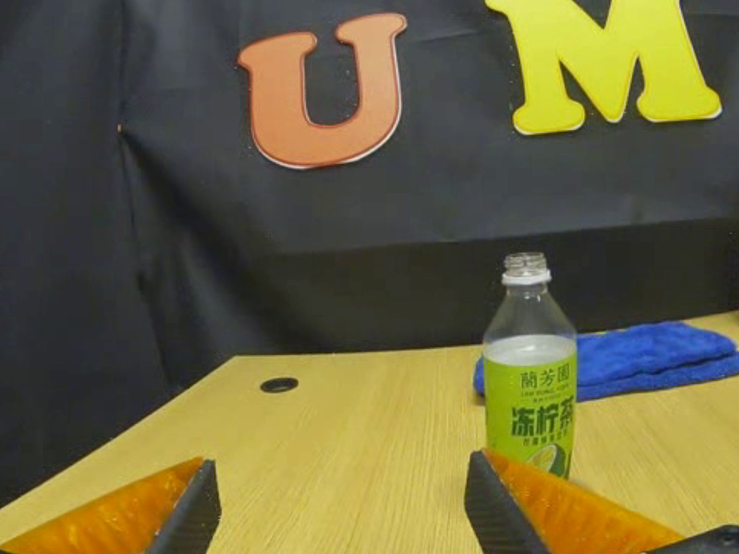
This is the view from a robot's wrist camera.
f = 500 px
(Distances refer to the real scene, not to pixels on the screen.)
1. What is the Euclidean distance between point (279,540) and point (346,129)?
approx. 64.2 cm
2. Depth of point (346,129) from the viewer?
approx. 72.7 cm
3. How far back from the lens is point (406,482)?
approx. 35.8 cm
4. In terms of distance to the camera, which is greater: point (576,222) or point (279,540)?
point (576,222)
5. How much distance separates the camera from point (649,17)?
approx. 56.2 cm
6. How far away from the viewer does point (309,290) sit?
approx. 75.4 cm
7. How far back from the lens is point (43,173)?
approx. 68.9 cm
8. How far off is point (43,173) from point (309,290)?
approx. 52.1 cm
